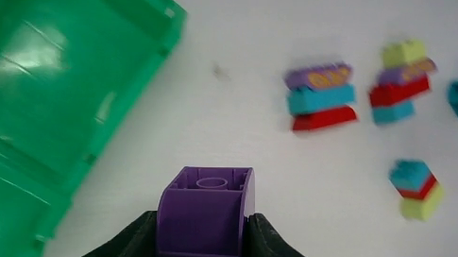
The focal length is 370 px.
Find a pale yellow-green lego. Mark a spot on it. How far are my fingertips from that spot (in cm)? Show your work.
Where the fingertips would meet: pixel (199, 220), depth ≈ 14.9 cm
Pale yellow-green lego: pixel (417, 210), depth ≈ 44.1 cm
Ahead = object depth - fingertip depth = 44.1 - 14.9 = 29.2 cm
Right of the fingertips ≈ 25.1 cm
Down from the fingertips ≈ 2.1 cm
Total distance = √(ahead² + right² + down²) = √(29.2² + 25.1² + 2.1²) = 38.6 cm
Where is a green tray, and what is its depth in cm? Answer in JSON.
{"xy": [42, 41], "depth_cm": 28.8}
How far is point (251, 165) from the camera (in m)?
0.375
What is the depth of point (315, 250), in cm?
41.8
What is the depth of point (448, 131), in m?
0.484
